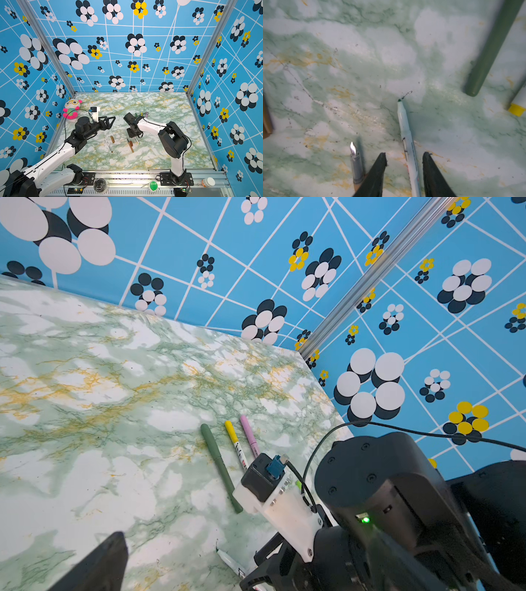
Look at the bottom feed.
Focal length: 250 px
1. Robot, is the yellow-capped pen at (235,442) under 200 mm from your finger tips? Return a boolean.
false
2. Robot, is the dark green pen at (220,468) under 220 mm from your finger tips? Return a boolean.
false
